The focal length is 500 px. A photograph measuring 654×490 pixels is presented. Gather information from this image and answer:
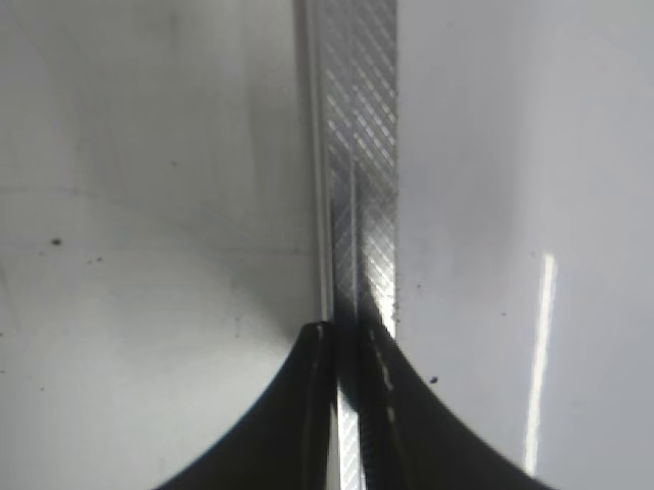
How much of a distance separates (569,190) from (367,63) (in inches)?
2.59

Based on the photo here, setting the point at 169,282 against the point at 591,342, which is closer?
the point at 169,282

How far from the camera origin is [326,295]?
12.5 centimetres

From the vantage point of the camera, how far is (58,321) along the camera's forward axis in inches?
4.63

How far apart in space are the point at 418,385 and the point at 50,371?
0.088 metres

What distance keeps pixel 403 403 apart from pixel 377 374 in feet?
0.033

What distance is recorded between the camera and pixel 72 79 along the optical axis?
0.341ft

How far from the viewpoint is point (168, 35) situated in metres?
0.105

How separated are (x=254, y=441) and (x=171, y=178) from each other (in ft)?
0.209

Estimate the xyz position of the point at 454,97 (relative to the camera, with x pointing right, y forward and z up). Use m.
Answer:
(0.030, 0.120, 0.031)

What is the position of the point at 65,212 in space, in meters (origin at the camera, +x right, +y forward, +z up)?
(-0.057, 0.111, 0.003)

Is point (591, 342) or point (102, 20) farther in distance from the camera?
point (591, 342)

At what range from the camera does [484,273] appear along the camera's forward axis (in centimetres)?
13.6

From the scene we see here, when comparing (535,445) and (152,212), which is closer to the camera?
(152,212)

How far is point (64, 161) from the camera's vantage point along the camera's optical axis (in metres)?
0.108

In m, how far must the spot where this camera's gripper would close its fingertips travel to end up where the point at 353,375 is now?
0.007

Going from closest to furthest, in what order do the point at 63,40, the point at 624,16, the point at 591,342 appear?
the point at 63,40, the point at 624,16, the point at 591,342

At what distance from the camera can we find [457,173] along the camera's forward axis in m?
0.126

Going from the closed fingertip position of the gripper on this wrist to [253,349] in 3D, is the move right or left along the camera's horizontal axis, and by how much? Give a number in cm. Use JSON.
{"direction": "left", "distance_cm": 2.2}

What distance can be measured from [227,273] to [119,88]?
0.048 meters

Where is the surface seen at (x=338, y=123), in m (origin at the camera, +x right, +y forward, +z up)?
(0.003, 0.111, 0.023)

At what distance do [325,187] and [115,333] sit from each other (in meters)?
0.061

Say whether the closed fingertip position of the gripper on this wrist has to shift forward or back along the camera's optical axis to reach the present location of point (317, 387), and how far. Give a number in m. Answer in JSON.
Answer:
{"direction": "back", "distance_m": 0.032}

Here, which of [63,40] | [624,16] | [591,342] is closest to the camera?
[63,40]

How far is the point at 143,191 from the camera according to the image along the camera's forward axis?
0.113 metres

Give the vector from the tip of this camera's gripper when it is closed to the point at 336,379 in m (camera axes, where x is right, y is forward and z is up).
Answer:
(0.000, 0.004, -0.002)

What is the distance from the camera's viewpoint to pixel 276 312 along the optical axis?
12.8cm
